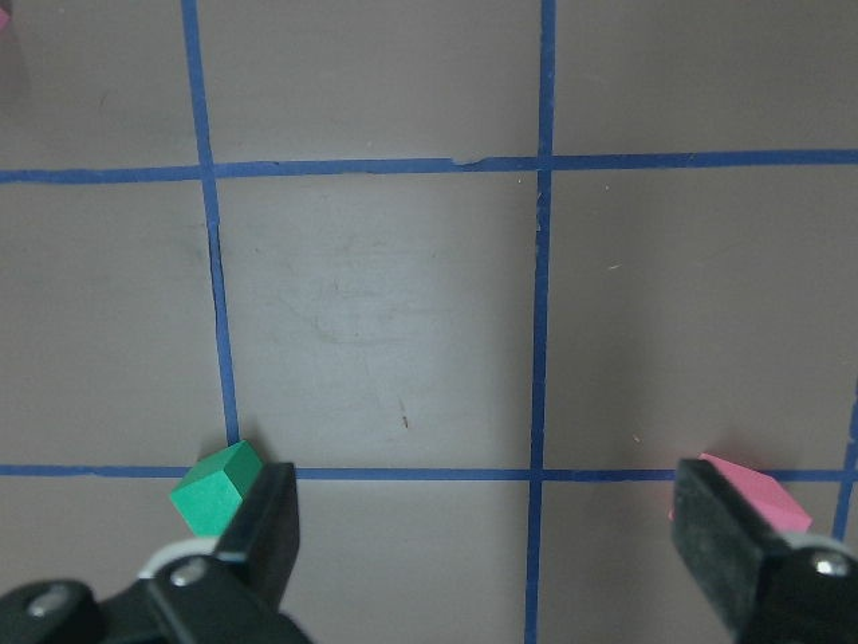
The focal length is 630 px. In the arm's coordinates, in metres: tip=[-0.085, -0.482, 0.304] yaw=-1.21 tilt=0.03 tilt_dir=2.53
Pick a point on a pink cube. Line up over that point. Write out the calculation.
Pink cube: pixel (760, 490)
Spot straight below the gripper: (476, 279)
Offset right in the picture ≈ 0.201 m
Offset up in the picture ≈ -0.146 m
Picture right, in the arm's axes = (cos(yaw), sin(yaw)) = (cos(-1.21), sin(-1.21)) = (0.353, -0.936)
Picture up, in the arm's axes = (-sin(yaw), cos(yaw)) = (0.936, 0.353)
Move = offset right × picture right + offset up × picture up = 0.201 × (0.353, -0.936) + (-0.146) × (0.936, 0.353) = (-0.066, -0.240) m
Goal = tip + move = (-0.085, -0.482) + (-0.066, -0.240) = (-0.151, -0.722) m
Distance to move = √((-0.066)² + (-0.240)²) = 0.249 m
Lined up to begin with (within 0.02 m)? 0.249 ≥ 0.02, so no
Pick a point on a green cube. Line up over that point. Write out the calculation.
Green cube: pixel (207, 497)
Spot straight below the gripper: (476, 279)
Offset right in the picture ≈ -0.193 m
Offset up in the picture ≈ -0.147 m
Picture right, in the arm's axes = (cos(yaw), sin(yaw)) = (cos(-1.21), sin(-1.21)) = (0.353, -0.936)
Picture up, in the arm's axes = (-sin(yaw), cos(yaw)) = (0.936, 0.353)
Move = offset right × picture right + offset up × picture up = -0.193 × (0.353, -0.936) + (-0.147) × (0.936, 0.353) = (-0.206, 0.129) m
Goal = tip + move = (-0.085, -0.482) + (-0.206, 0.129) = (-0.291, -0.353) m
Distance to move = √((-0.206)² + 0.129²) = 0.243 m
Lined up to begin with (within 0.02 m)? 0.243 ≥ 0.02, so no
